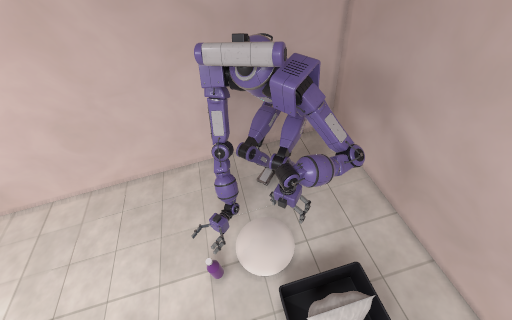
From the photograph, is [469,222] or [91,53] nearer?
[469,222]

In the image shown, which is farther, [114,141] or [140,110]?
[114,141]

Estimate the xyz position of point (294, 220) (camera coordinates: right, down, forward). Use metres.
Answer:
(0.249, 0.392, 1.483)

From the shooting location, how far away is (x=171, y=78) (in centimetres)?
139.8

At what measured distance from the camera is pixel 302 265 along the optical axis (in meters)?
1.296

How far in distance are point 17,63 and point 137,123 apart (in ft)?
2.011

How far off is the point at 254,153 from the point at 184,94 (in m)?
0.615

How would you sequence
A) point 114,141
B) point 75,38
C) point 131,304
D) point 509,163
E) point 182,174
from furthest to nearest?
point 182,174 → point 114,141 → point 131,304 → point 75,38 → point 509,163

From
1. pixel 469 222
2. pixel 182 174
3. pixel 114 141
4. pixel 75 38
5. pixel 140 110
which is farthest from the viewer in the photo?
pixel 182 174

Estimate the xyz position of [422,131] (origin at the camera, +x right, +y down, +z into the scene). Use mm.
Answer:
(783, -134, 1076)

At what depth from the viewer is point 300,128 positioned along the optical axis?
4.163 feet

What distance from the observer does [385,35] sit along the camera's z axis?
3.732ft

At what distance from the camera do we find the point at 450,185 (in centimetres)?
100.8

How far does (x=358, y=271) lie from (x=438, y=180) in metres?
0.565

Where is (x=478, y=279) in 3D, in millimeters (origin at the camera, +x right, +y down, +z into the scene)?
(971, 521, 999)

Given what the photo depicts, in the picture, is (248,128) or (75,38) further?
(248,128)

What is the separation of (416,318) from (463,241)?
0.423 meters

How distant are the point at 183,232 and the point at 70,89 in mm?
1077

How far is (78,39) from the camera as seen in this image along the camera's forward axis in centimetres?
114.9

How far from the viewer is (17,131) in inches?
54.86

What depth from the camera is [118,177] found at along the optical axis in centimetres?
184.8

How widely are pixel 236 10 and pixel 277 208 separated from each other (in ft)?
3.955

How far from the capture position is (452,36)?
832 millimetres
